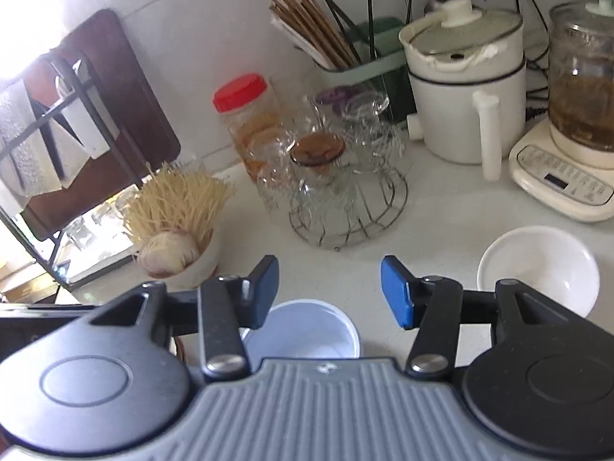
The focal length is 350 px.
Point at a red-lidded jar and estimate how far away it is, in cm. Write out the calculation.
Location: (246, 105)
Endpoints: (231, 136), (279, 112)
Size in pixels = sqrt((279 - 231)^2 + (136 - 112)^2) = 54 px
Physical size ≈ 8.7 cm
Distance from the camera = focal length * physical size / size in pixels = 350 * 8.7 / 54 = 56.4 cm
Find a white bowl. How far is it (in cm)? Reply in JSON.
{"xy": [548, 259], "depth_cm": 29.5}
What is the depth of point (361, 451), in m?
0.04
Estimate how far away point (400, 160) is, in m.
0.52
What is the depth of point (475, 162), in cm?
45.6
